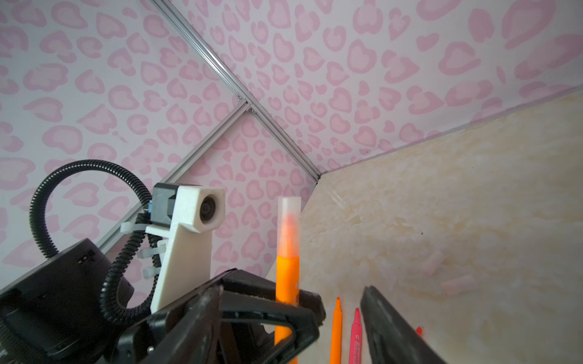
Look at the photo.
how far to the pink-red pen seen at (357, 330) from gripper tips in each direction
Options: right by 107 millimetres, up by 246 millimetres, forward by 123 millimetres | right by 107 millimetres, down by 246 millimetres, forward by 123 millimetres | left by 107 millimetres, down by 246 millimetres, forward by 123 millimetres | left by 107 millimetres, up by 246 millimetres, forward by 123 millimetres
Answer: right by 107 millimetres, down by 246 millimetres, forward by 123 millimetres
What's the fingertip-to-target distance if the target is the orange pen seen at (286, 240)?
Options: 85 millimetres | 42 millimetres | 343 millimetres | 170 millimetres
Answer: 42 millimetres
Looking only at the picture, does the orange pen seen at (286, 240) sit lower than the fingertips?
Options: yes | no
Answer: no
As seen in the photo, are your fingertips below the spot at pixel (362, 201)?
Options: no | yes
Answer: yes
